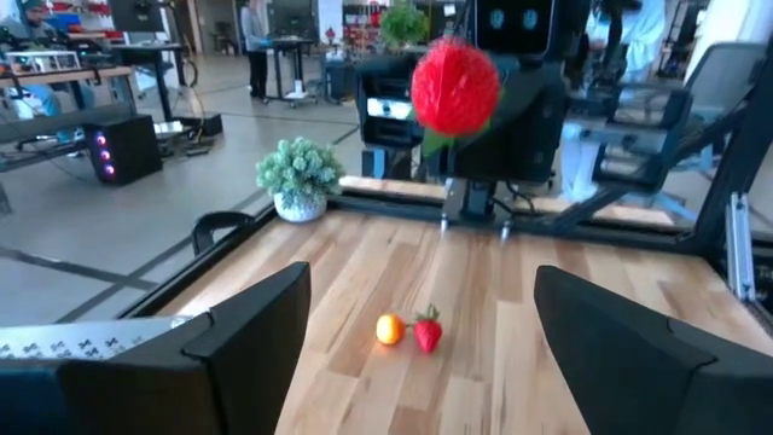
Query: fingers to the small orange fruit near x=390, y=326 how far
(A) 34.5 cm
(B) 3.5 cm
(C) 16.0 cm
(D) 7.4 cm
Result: (A) 34.5 cm
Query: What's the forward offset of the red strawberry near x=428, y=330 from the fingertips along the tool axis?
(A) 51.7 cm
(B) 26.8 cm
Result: (B) 26.8 cm
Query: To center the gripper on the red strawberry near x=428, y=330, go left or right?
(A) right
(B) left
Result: (A) right
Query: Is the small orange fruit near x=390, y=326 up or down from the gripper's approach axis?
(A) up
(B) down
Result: (B) down
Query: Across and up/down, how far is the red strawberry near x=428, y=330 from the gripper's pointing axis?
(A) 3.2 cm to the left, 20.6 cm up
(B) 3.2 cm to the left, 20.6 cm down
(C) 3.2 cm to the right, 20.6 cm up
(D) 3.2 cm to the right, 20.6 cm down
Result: (D) 3.2 cm to the right, 20.6 cm down
